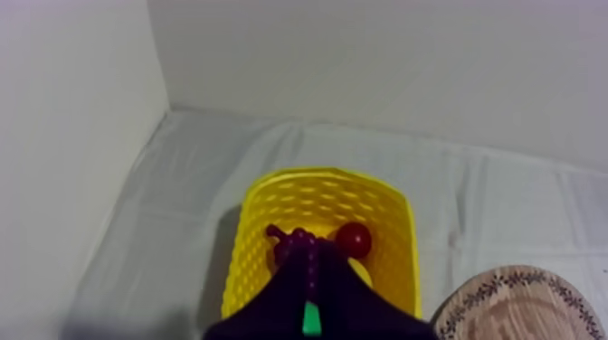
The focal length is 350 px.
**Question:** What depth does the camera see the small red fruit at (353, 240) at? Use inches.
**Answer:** about 17.7 in

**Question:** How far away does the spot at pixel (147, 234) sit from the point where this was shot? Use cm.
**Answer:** about 49.5 cm

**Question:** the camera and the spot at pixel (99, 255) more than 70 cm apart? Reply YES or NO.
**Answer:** NO

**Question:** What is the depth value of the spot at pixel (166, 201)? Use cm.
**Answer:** about 53.7 cm

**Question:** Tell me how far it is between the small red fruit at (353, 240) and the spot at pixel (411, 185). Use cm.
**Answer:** about 18.1 cm

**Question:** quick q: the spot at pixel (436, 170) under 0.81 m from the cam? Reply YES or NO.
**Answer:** YES

